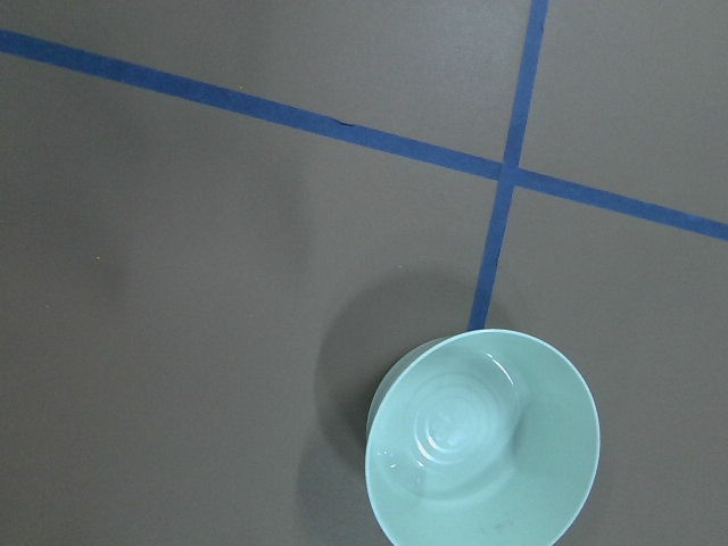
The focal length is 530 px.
The range from the camera to the point at (130, 188) is 248 millimetres.
In camera coordinates, the point at (497, 355) has a depth of 273 millimetres.
From where the picture was taken, the point at (120, 430) is about 254 millimetres away.
From the lens, the point at (652, 299) is about 315 millimetres away.
The range from the camera to the point at (304, 395) is 273 millimetres.
